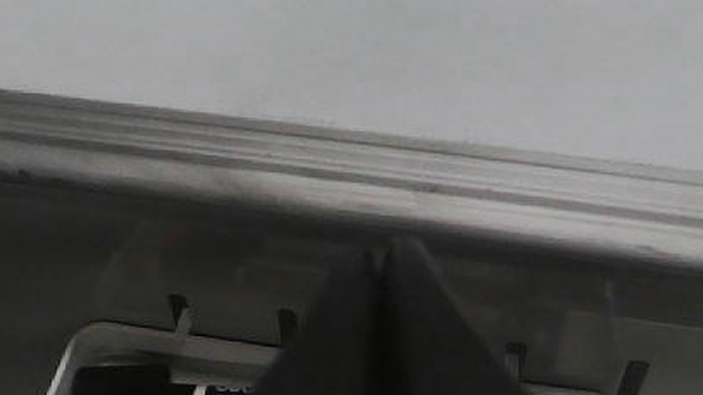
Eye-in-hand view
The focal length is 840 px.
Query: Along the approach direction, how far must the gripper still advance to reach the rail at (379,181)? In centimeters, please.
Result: 8.4
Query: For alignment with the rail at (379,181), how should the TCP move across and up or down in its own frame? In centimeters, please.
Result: left: 0.1, down: 2.4
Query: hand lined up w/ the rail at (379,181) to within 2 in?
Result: Yep.
